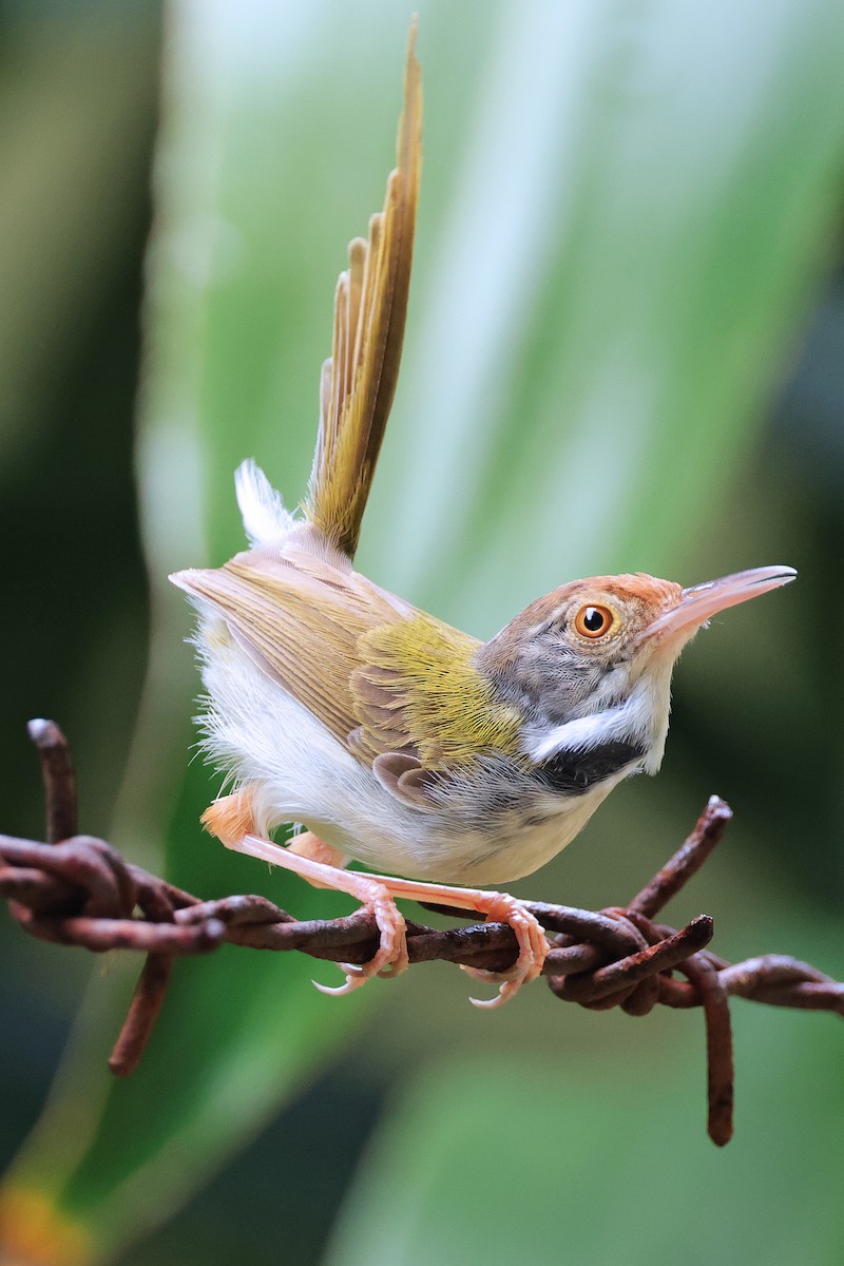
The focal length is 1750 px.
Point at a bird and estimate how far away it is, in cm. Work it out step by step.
Pixel: (405, 677)
Edges: (413, 32), (481, 1004)
Apparent size = sqrt((481 - 413)**2 + (1004 - 32)**2) = 974 px
Physical size ~ 9.0 cm
Distance from the camera = focal length * physical size / apparent size = 1750 * 9.0 / 974 = 16.2 cm
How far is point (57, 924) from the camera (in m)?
0.121
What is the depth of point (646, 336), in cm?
21.6
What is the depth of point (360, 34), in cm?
22.4
